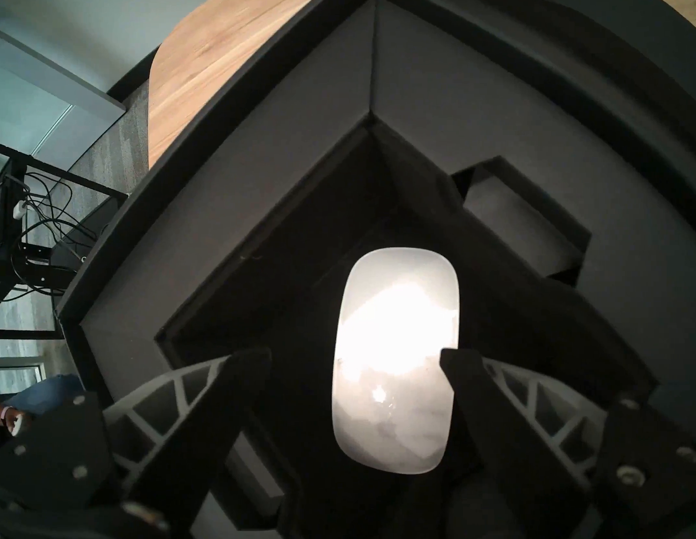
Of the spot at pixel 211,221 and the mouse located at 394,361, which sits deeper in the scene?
Probably the mouse located at 394,361.

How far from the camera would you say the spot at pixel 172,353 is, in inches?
Its depth is about 4.9 in.

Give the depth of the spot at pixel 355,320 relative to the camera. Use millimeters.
That's 154 mm.

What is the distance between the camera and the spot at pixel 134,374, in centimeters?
It's about 12.5 cm away.

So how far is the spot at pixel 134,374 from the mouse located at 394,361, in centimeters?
About 11.5 cm apart.

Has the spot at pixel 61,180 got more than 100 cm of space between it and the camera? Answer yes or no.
yes

